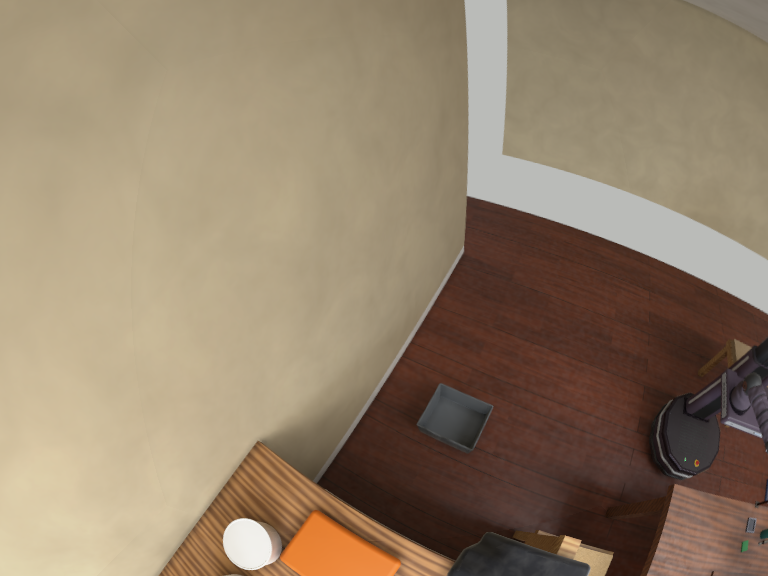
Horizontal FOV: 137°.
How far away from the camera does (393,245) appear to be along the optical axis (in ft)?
5.31

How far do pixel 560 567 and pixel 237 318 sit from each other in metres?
1.30

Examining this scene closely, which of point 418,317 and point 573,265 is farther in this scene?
point 573,265

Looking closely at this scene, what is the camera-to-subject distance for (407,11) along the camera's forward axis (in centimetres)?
98.8

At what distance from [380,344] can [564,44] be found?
3789 mm

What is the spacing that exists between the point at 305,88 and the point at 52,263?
777 millimetres

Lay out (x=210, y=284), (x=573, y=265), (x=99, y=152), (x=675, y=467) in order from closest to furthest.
1. (x=99, y=152)
2. (x=210, y=284)
3. (x=675, y=467)
4. (x=573, y=265)

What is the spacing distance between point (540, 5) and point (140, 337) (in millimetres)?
4356

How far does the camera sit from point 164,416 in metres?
0.71

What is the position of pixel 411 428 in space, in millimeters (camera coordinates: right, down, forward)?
(181, 927, 1981)

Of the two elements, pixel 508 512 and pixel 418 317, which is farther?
pixel 418 317

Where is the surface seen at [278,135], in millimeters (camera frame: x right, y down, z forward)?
(-287, -416, 778)

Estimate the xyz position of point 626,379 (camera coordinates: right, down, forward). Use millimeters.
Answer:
(1847, 697, 1897)

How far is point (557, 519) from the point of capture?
1416 millimetres

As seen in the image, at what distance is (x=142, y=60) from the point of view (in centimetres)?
38.7

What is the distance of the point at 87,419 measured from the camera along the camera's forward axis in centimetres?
49.0

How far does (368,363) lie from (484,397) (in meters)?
0.86

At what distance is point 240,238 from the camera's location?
0.80 m

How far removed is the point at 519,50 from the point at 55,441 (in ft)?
15.39

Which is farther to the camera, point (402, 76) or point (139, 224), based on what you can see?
point (402, 76)

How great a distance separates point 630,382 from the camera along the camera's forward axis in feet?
6.15

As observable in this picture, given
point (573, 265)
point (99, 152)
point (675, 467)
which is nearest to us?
point (99, 152)

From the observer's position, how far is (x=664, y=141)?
254.5 centimetres
